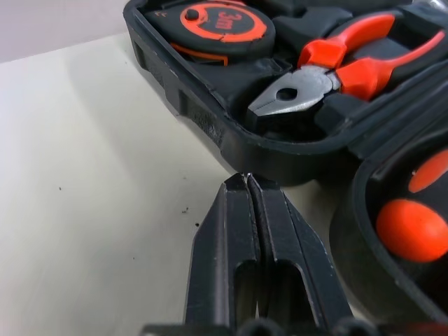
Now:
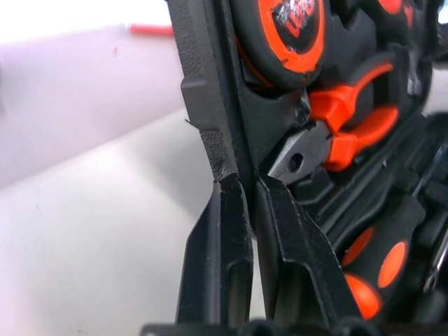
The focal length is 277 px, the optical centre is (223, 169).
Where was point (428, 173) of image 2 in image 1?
out of view
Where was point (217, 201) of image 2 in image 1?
on the gripper
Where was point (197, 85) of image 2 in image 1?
moved
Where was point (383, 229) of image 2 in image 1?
out of view
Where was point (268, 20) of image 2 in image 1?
moved
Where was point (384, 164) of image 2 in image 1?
out of view
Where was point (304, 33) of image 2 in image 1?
moved
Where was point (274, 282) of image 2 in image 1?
on the gripper
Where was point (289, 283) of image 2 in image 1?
on the gripper
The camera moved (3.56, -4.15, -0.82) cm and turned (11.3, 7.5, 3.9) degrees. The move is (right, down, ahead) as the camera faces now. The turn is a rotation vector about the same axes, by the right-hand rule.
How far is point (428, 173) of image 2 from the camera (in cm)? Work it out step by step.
Match in image 1: out of view, so can't triangulate
Depth ≈ 15.9 cm
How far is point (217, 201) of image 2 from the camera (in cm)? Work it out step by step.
Match in image 1: it moves with the camera, so can't triangulate
Depth ≈ 7.7 cm
